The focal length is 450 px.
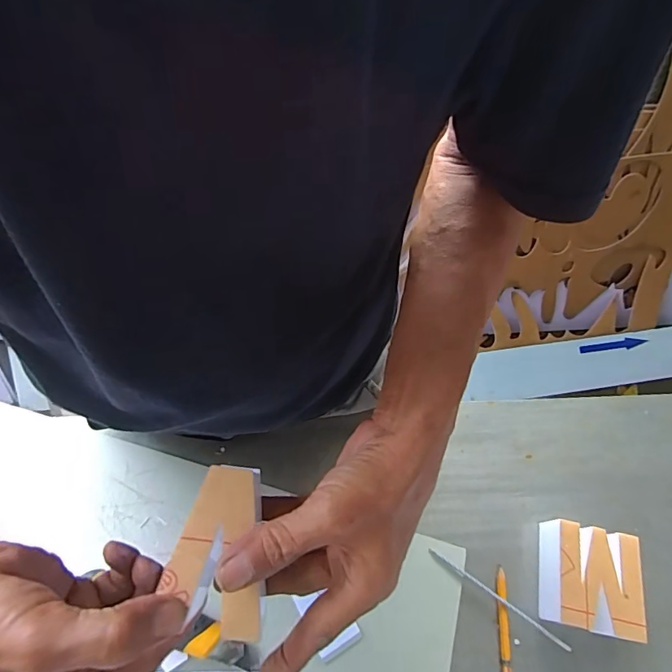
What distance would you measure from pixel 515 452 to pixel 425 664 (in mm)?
216

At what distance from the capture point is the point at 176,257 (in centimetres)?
22.6

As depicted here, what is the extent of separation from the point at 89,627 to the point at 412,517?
6.29 inches

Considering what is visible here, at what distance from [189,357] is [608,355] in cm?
144.3

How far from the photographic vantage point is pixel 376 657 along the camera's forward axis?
0.384m

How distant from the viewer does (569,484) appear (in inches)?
18.16

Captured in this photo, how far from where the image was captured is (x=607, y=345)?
1387 millimetres

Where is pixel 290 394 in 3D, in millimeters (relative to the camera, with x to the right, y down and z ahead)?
(-33, 43, 326)

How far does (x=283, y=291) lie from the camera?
0.865 ft

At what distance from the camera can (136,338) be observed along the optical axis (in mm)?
254

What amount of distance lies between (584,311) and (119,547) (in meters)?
1.424

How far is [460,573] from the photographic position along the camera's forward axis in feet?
1.359

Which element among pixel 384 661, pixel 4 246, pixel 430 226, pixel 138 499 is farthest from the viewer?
pixel 138 499

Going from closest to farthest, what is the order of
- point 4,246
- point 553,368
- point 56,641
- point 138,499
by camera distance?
point 56,641, point 4,246, point 138,499, point 553,368

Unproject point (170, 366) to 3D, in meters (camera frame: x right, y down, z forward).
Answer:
(-0.102, 0.019, 0.277)

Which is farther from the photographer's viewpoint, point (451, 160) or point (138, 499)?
point (138, 499)

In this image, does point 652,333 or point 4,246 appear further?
point 652,333

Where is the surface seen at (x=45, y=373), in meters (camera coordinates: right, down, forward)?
(-0.213, 0.027, 0.332)

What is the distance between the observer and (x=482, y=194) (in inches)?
12.26

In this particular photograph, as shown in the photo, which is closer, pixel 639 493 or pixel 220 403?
pixel 220 403

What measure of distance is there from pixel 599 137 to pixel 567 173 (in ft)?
0.079

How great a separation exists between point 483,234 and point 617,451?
1.080 ft

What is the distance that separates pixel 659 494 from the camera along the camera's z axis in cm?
46.0
